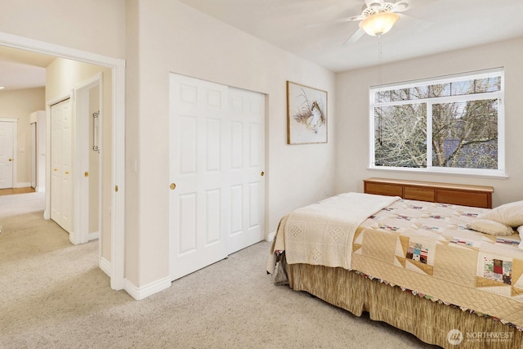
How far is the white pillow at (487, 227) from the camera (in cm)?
190.5
